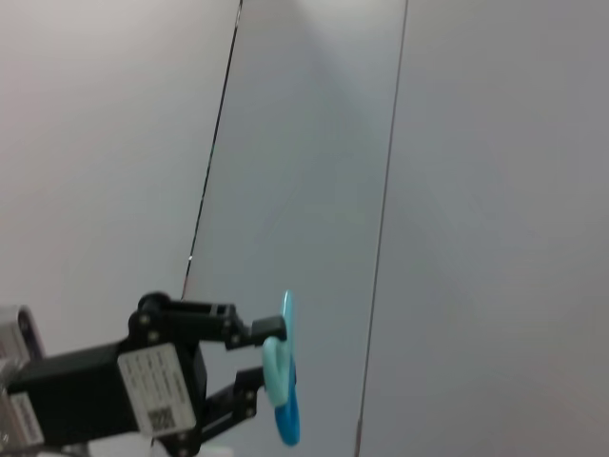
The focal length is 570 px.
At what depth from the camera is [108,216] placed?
88.3 cm

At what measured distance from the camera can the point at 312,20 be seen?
0.947 meters

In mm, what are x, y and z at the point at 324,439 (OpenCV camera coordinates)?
(16, 245, 676)

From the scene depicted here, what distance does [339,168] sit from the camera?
2.619 feet

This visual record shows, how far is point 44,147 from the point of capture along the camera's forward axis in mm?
828

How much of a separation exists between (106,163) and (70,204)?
86mm

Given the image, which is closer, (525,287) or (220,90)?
(525,287)

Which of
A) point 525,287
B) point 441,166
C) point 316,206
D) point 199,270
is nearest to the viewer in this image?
point 525,287

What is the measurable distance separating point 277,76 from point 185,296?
0.400m

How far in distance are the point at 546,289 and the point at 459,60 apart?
30.9 cm

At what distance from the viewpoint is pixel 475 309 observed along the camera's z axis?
0.595 meters

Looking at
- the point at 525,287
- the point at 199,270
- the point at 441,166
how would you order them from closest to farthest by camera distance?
the point at 525,287 < the point at 441,166 < the point at 199,270

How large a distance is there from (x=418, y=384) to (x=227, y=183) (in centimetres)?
50.6

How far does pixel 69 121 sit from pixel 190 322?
70.9 cm

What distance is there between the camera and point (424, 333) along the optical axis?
0.627 m

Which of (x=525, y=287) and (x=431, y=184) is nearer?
(x=525, y=287)

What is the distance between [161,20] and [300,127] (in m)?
0.321

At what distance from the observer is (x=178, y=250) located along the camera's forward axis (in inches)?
37.84

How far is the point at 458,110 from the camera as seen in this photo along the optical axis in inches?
26.94

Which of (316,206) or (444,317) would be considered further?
(316,206)

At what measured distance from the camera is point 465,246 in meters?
0.625

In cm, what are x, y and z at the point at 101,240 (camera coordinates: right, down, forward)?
(-31.6, 1.6, 87.2)

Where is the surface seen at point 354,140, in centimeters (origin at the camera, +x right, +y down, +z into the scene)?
(6.0, -12.3, 79.3)
